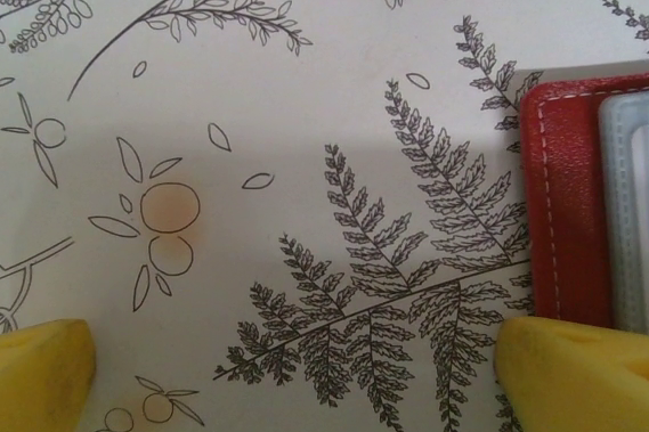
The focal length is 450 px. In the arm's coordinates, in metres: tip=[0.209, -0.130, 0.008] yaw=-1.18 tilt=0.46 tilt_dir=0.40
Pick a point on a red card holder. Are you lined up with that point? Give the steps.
Red card holder: at (560, 137)
Going straight down, the gripper lands at: (313, 334)
Error right in the image ~ 0.050 m
Error up in the image ~ 0.041 m
Image right, in the arm's axes = (cos(yaw), sin(yaw)) = (cos(-1.18), sin(-1.18)) = (0.381, -0.925)
Image up, in the arm's axes = (-sin(yaw), cos(yaw)) = (0.925, 0.381)
Move = error right * image right + error up * image up = 0.050 * (0.381, -0.925) + 0.041 * (0.925, 0.381) = (0.057, -0.031) m
Goal = tip + move = (0.209, -0.130) + (0.057, -0.031) = (0.266, -0.161) m
Length of the move = sqrt(0.057**2 + (-0.031)**2) = 0.065 m
Lined up (within 0.02 m)? 0.065 >= 0.02, so no
